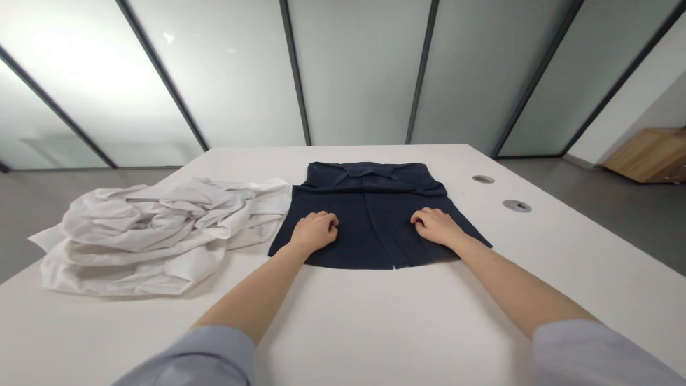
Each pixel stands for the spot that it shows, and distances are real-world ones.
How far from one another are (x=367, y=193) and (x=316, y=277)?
0.326 m

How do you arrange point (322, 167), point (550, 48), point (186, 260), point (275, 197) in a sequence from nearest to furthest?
point (186, 260) < point (275, 197) < point (322, 167) < point (550, 48)

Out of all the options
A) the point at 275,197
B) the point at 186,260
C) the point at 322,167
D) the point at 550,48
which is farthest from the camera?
the point at 550,48

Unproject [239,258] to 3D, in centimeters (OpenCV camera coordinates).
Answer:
(-20.7, 17.4, 46.2)

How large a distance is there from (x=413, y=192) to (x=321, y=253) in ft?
1.122

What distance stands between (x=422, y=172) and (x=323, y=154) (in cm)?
41.2

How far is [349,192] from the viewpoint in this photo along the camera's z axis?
633 millimetres

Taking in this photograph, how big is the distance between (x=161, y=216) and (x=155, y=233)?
0.039 m

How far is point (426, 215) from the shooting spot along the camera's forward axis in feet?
1.539

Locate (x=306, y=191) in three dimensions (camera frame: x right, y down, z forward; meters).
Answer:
(-0.101, -0.007, 0.636)

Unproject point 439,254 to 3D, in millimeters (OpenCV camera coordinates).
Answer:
(193, 162, 426)

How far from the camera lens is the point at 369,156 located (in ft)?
2.924

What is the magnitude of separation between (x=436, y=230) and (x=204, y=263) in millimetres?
436

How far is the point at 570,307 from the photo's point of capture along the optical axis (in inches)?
10.75

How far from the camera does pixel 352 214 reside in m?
0.548

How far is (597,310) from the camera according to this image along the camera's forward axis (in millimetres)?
339

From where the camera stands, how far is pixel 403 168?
769 millimetres

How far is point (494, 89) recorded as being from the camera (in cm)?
168.4

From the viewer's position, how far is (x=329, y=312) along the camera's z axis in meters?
0.339

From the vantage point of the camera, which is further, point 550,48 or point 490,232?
point 550,48

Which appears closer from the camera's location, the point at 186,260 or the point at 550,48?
the point at 186,260

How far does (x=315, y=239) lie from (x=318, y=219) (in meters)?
0.061
